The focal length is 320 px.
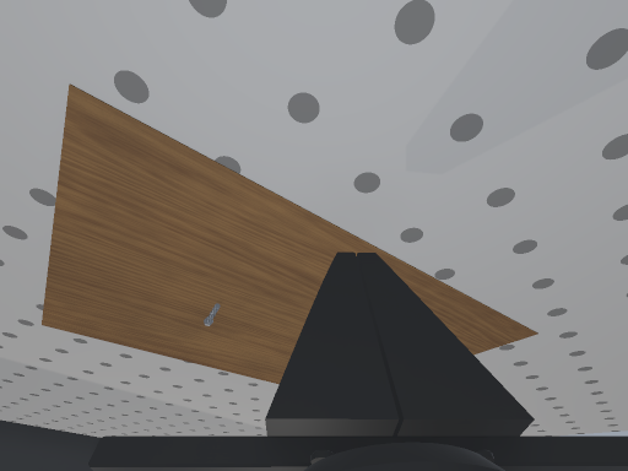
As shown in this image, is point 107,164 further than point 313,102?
Yes

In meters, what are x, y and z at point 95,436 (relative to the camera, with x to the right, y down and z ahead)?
(-0.482, 0.441, 0.702)

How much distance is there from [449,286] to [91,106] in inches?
8.16

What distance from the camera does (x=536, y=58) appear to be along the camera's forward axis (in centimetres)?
10.4

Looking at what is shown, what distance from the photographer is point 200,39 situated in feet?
0.340

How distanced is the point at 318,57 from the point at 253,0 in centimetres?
2.5

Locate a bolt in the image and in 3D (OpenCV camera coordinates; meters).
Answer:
(210, 317), at (-0.078, 0.061, 0.240)

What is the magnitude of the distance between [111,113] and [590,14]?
164mm

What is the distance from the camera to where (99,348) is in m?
0.311

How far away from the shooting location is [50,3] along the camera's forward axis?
9.8cm

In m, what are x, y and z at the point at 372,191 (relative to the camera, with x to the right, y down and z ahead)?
(0.027, -0.020, 0.149)

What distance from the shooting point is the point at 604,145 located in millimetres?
126

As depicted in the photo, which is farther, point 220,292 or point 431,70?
point 220,292

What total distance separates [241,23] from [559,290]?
230 mm

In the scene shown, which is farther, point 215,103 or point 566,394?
point 566,394

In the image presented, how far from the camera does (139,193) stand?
155mm

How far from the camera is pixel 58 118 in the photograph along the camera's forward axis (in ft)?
0.416

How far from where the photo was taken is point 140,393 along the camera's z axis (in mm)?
425
